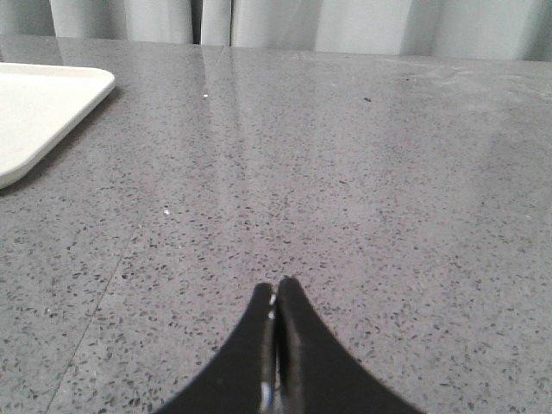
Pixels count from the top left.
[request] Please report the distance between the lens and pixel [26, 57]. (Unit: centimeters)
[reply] About 49.7 centimeters.
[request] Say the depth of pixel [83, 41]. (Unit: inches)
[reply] About 22.4 inches.
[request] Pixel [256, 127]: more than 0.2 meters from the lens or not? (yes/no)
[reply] Yes.
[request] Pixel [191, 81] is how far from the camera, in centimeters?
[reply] About 45.5 centimeters.
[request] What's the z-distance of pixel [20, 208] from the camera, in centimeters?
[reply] About 24.5 centimeters.
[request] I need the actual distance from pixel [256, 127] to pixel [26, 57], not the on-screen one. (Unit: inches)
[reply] About 12.6 inches.
